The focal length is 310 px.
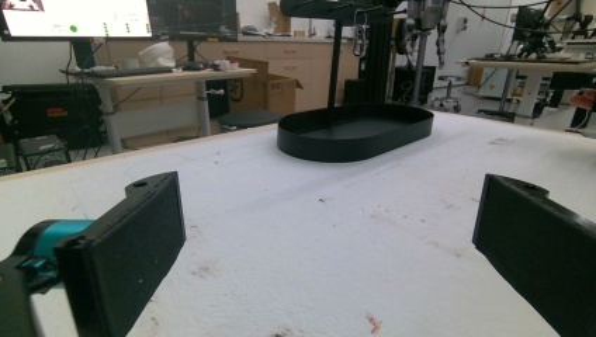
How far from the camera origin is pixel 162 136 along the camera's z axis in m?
1.98

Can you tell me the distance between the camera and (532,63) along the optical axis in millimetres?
1576

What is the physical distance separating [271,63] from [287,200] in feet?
8.31

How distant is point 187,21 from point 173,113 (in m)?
0.53

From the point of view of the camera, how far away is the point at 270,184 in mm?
318

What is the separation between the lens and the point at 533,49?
75.12 inches

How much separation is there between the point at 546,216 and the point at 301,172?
0.937 ft

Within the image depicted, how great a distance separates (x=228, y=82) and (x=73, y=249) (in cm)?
234.7

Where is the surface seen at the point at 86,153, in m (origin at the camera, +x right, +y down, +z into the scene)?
(-1.515, -0.107, 2.166)

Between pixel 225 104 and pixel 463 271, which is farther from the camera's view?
pixel 225 104

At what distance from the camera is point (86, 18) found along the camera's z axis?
1.36m

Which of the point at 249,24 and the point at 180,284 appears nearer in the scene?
the point at 180,284

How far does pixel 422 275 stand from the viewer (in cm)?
19.3

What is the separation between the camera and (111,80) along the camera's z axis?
1233mm

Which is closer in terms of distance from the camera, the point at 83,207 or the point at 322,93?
the point at 83,207

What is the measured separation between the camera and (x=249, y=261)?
20.4 centimetres

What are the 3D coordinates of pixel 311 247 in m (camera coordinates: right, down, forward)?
(0.009, 0.057, 0.219)
